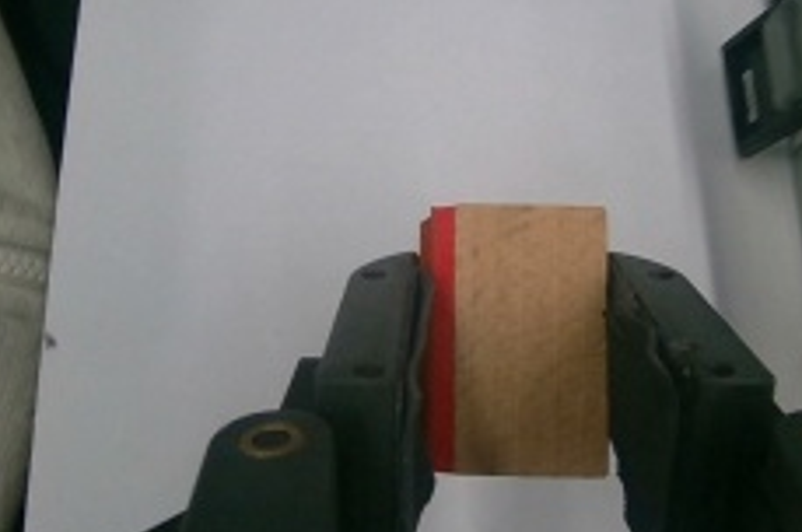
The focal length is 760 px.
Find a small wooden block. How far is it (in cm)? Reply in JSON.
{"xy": [516, 407], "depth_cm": 9.1}
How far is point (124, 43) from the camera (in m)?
0.177
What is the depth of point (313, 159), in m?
0.171
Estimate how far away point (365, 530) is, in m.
0.073
